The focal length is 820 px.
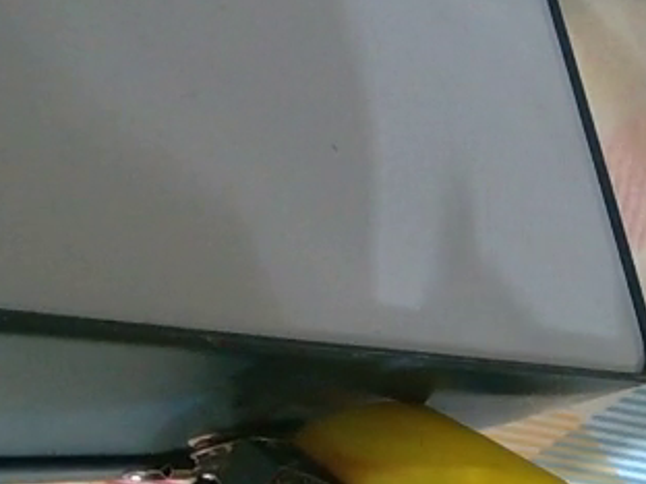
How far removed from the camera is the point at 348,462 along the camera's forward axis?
116mm

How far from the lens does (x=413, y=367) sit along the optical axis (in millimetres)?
123

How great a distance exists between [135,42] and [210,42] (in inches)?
0.51

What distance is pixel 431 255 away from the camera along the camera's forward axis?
0.13 m

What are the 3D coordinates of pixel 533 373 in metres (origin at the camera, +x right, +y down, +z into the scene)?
(0.038, 0.024, 0.143)

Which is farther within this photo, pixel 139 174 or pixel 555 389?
pixel 555 389

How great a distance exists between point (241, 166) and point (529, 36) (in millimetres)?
104

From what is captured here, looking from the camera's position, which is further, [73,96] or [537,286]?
[537,286]

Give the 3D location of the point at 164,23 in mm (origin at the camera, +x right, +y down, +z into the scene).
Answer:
(-21, -29, 110)

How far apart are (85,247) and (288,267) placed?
0.097 feet

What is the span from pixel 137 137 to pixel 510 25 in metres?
0.11

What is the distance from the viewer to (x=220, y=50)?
11.6 cm

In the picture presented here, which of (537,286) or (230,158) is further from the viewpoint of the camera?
(537,286)

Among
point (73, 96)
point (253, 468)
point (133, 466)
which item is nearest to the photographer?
point (73, 96)

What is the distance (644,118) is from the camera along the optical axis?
23.8cm

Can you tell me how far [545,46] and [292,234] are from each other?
108 millimetres

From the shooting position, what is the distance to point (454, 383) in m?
0.14

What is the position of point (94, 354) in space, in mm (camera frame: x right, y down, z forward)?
(-25, 13, 91)

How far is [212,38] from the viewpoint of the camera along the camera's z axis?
0.380 ft

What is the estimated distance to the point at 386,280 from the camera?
12.4 cm

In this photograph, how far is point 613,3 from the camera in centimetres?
19.9

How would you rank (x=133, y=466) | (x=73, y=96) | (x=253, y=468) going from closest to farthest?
(x=73, y=96)
(x=253, y=468)
(x=133, y=466)

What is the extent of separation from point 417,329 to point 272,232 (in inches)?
1.16
